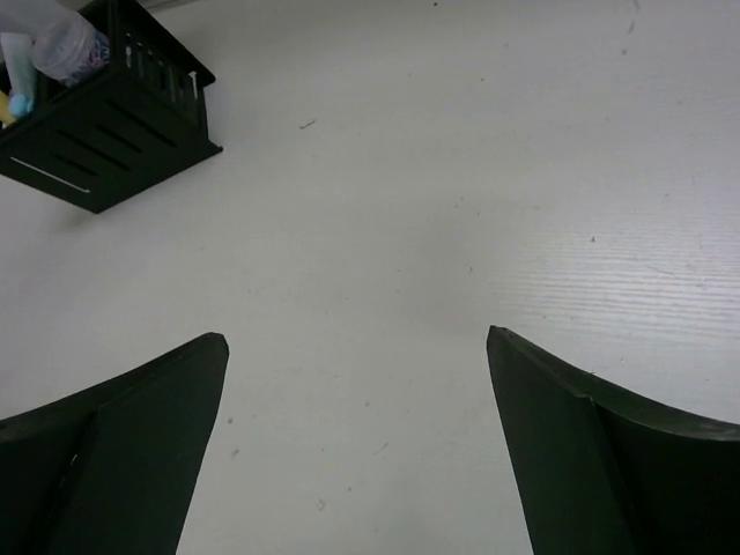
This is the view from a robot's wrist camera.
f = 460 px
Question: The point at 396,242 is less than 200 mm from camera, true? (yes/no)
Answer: No.

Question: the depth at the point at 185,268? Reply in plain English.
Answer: That's 459 mm.

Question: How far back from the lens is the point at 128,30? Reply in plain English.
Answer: Somewhere near 405 mm.

